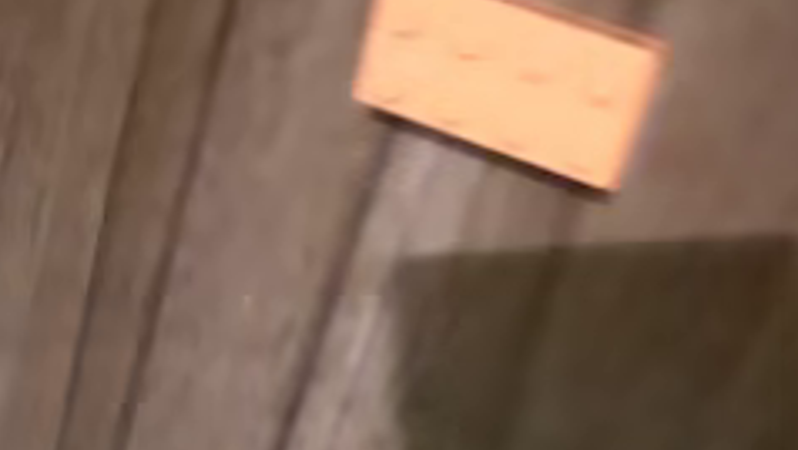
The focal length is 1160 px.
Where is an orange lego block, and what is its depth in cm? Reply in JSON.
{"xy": [531, 82], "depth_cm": 13.7}
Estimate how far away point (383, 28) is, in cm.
14.3
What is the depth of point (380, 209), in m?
0.162
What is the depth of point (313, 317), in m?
0.171
